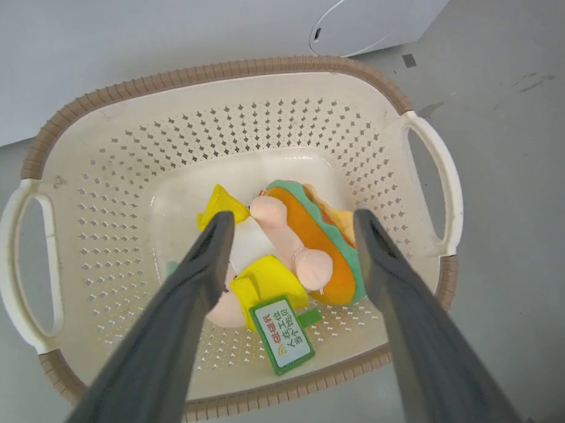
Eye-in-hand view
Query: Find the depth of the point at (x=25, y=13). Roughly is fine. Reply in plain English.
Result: Its depth is about 195 millimeters.
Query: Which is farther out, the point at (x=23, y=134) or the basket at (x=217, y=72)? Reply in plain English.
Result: The farther one is the point at (x=23, y=134).
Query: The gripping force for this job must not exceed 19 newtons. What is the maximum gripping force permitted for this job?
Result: 19 newtons
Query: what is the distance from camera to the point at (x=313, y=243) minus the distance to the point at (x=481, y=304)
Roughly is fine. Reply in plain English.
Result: Something like -92 millimeters.
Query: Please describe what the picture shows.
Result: Two dark gripper fingers extend over a cream-coloured perforated basket with a brown rim, which holds several colourful soft-looking items and a small green item with white lettering, on a grey floor.
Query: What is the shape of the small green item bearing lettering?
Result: Rectangular
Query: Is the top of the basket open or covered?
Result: Open
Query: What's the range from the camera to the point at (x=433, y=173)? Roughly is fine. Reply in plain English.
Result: That's 393 millimeters.
